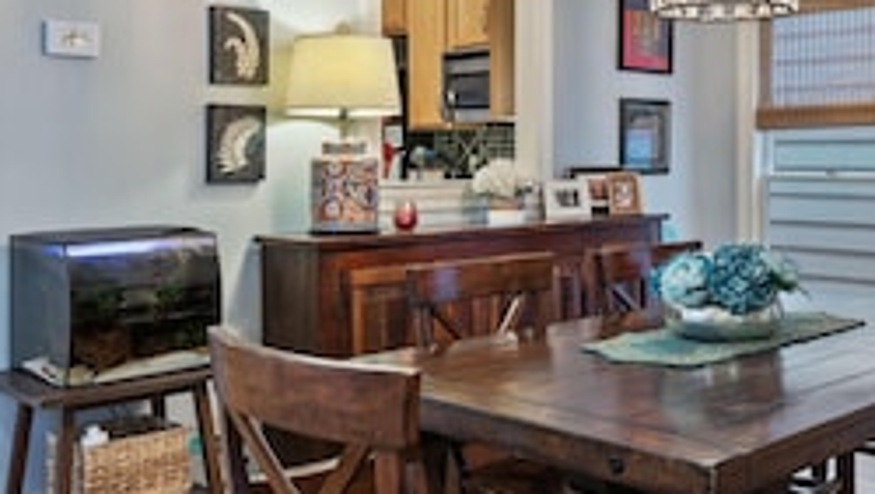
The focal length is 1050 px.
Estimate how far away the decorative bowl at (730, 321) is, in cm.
252.3
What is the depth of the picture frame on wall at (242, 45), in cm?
362.5
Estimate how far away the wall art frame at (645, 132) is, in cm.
516.4
